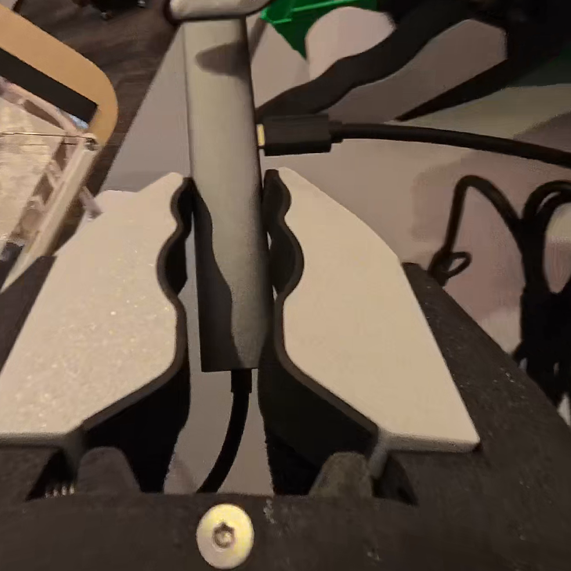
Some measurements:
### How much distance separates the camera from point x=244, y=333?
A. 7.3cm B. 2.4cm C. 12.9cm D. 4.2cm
C. 12.9cm

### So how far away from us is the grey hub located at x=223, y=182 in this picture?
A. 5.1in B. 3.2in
A. 5.1in

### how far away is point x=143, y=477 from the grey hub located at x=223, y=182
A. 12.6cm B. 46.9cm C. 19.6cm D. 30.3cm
D. 30.3cm

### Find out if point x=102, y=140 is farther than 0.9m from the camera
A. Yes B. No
B. No

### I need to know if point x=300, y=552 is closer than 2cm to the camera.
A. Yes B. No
B. No

